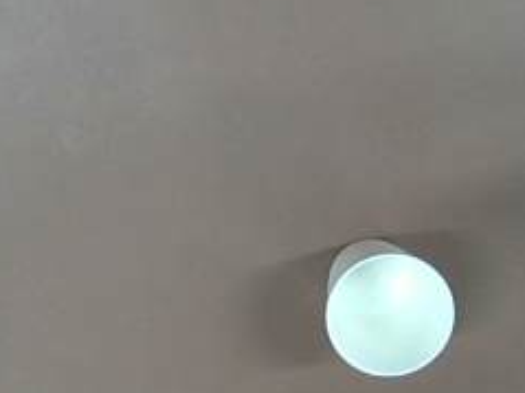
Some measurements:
Prompt: In this image, is the cup located at (392, 310) narrower than 3cm? Reply YES or NO.
Response: NO.

Prompt: depth from camera for the cup located at (392, 310)
Use cm.
Response: 51.9cm.

